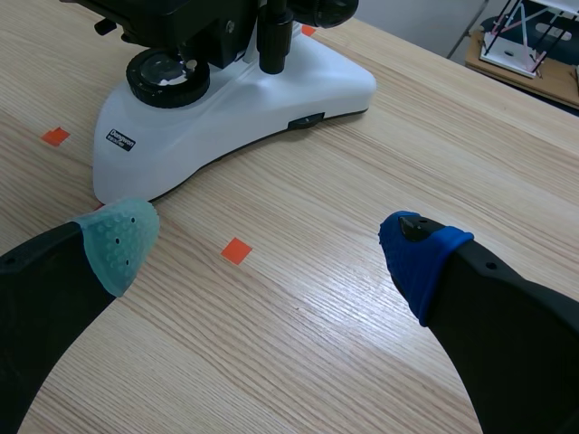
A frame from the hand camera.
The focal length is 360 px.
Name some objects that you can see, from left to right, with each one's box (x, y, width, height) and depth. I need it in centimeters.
- orange tape square: [42, 127, 28, 20], 33.7 cm
- white microscope: [76, 0, 300, 203], 29.9 cm
- orange tape square: [222, 238, 30, 27], 30.1 cm
- white metal stand: [479, 0, 100, 78], 98.2 cm

